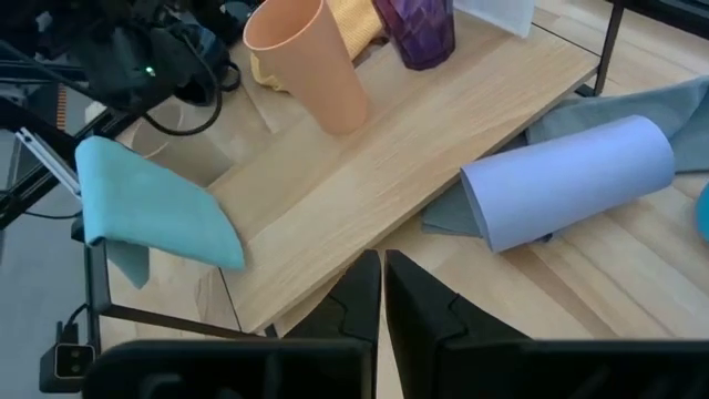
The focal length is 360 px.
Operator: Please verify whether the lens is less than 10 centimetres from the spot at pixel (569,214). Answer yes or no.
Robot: no
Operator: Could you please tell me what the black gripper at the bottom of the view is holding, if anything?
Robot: Nothing.
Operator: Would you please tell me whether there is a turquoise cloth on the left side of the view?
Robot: Yes, there is a turquoise cloth on the left side.
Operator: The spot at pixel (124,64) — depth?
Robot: approx. 33.3 centimetres
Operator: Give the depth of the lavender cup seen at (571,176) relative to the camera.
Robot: approx. 25.6 centimetres
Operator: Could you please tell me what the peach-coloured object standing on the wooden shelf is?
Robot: It is a peach-coloured cup.
